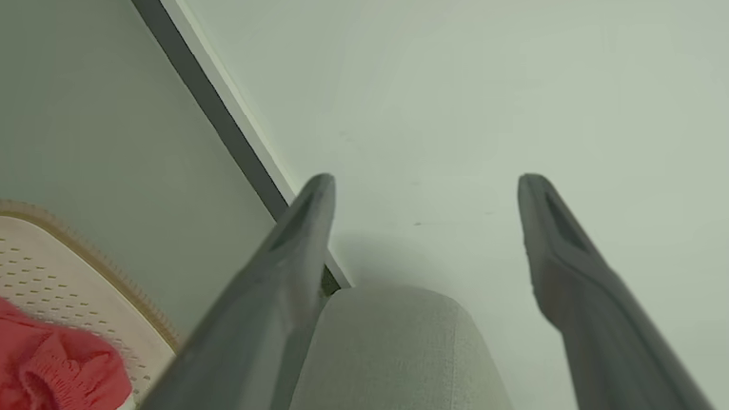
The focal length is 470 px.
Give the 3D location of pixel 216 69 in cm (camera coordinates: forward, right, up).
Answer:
(63.1, -19.6, 18.1)

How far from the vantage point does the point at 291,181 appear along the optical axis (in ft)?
2.323

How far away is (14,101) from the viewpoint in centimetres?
47.9

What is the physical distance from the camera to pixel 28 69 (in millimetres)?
486

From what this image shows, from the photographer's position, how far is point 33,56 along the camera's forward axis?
0.490 meters

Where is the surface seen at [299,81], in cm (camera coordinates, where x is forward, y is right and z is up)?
(60.8, -8.4, 16.2)

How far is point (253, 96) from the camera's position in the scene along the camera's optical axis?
0.656m

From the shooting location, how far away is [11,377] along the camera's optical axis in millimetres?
384

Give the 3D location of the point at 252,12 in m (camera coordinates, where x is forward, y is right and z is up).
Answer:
(0.582, -0.139, 0.242)

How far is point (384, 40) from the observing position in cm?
51.6

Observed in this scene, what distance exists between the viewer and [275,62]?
609mm

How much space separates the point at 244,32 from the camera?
1.974 ft

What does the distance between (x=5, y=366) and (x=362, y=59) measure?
43.3 centimetres
